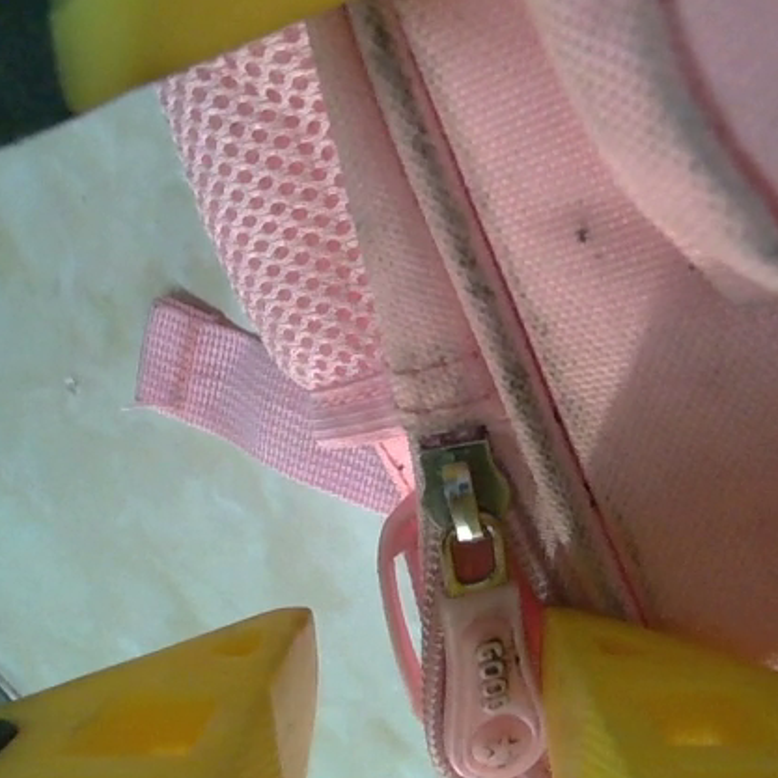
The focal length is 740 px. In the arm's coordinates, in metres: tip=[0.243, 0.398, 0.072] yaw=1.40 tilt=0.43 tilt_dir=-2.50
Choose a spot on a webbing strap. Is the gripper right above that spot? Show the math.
Webbing strap: at (230, 387)
Where the gripper would land: (432, 643)
Offset right in the picture ≈ -0.068 m
Offset up in the picture ≈ 0.018 m
Picture right, in the arm's axes = (cos(yaw), sin(yaw)) = (cos(1.40), sin(1.40)) = (0.170, 0.985)
Picture up, in the arm's axes = (-sin(yaw), cos(yaw)) = (-0.985, 0.170)
Move = offset right * picture right + offset up * picture up = -0.068 * (0.170, 0.985) + 0.018 * (-0.985, 0.170) = (-0.029, -0.064) m
New position = tip + move = (0.243, 0.398) + (-0.029, -0.064) = (0.214, 0.334) m
Distance to move = sqrt((-0.029)^2 + (-0.064)^2) = 0.070 m
Lined up (within 0.02 m)? 0.070 >= 0.02, so no
